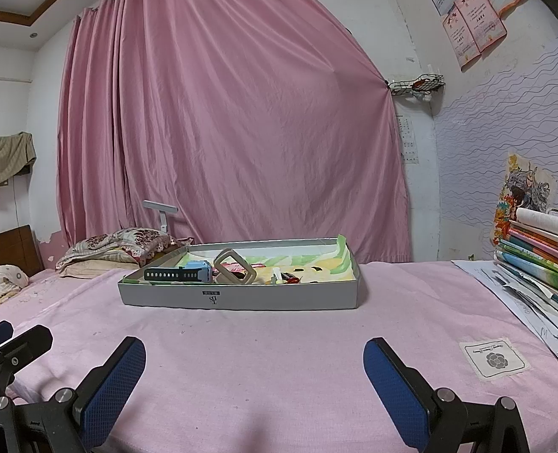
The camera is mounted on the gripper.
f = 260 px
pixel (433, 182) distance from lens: 49.5 in
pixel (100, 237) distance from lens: 48.3 in
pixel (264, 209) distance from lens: 56.2 in
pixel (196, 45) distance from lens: 50.9 in
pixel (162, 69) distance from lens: 52.5 in
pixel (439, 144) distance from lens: 46.6 in
